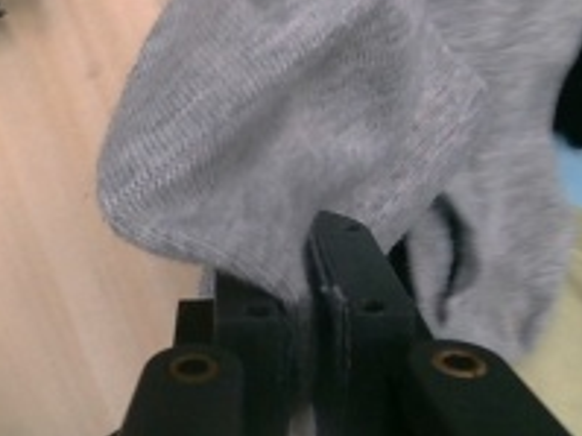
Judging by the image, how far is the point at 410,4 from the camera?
4.48 inches

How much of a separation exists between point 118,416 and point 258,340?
16.8 centimetres

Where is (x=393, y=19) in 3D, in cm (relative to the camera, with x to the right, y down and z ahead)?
(1.7, -3.4, 11.1)

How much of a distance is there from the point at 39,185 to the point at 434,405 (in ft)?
0.658

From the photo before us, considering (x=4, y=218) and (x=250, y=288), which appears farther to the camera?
(x=4, y=218)

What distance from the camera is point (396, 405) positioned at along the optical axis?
7.8cm

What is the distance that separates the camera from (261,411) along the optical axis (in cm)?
7.9

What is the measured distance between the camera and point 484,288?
0.616 feet

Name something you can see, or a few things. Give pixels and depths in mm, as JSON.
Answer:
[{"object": "grey knitted sock", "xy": [343, 115], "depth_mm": 115}]

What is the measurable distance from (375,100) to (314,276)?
0.039 metres

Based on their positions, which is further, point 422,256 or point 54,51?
point 54,51

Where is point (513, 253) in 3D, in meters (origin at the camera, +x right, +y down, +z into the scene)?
(0.067, 0.011, 0.200)

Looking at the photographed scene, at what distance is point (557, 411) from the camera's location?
0.220 m

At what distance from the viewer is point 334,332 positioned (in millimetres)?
83

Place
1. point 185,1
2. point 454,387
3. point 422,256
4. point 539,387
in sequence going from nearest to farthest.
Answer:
point 454,387
point 185,1
point 422,256
point 539,387

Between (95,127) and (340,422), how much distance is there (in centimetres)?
18.2

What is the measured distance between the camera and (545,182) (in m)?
0.208

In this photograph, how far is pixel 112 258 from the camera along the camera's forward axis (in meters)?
0.229
